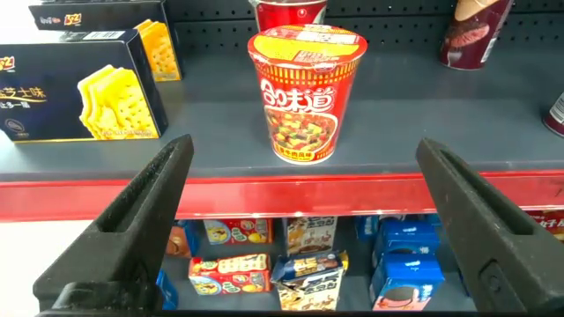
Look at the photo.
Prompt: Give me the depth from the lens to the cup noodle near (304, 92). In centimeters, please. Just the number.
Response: 20.4

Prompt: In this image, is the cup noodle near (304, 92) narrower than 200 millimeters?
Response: yes

